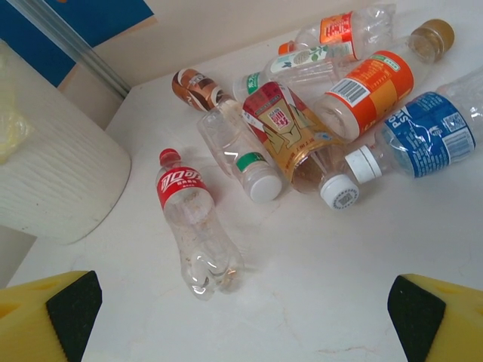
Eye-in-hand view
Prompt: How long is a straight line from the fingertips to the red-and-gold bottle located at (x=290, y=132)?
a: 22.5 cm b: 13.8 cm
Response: a

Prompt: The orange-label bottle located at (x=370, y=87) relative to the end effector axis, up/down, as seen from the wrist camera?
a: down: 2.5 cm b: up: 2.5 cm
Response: b

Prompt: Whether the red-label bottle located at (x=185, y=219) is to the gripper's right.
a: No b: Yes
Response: a

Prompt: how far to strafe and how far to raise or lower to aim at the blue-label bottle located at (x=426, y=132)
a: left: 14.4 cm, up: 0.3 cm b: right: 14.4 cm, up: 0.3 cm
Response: b

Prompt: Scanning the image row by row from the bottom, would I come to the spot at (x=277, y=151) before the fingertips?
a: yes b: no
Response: b

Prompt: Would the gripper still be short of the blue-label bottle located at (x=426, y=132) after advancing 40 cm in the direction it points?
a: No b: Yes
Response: a

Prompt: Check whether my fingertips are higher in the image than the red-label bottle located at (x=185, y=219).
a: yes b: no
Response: b

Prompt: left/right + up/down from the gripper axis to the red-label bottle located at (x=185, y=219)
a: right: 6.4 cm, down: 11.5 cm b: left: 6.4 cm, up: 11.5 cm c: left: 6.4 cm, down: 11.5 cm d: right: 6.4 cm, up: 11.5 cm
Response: c

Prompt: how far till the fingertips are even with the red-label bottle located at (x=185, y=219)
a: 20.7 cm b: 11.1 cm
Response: a

